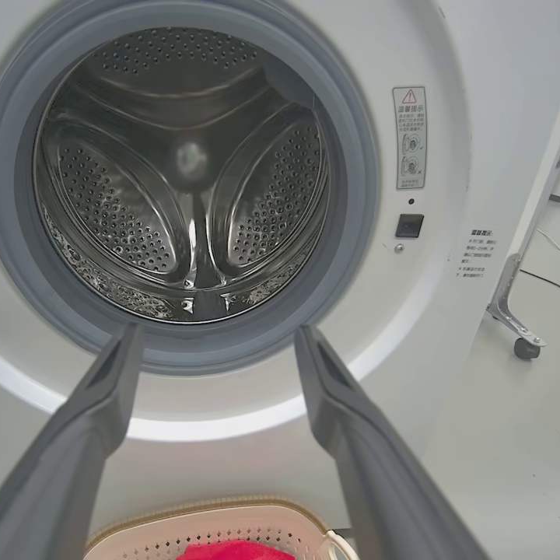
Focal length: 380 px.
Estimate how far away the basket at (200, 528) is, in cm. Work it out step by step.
Physical size ≈ 22.4 cm
Opposite edges: (105, 528), (328, 528)
Size in the image = 328 - 105 = 223 px
Depth = focal length × physical size / size in the image = 380 × 22.4 / 223 = 38.2 cm
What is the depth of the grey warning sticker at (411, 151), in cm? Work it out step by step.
Physical size ≈ 7.2 cm
Opposite edges: (409, 87), (413, 188)
Size in the image = √((413 - 409)² + (188 - 87)²) = 101 px
Depth = focal length × physical size / size in the image = 380 × 7.2 / 101 = 27.1 cm
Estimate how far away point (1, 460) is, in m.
0.371
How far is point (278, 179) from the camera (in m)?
0.610
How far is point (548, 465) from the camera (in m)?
0.730
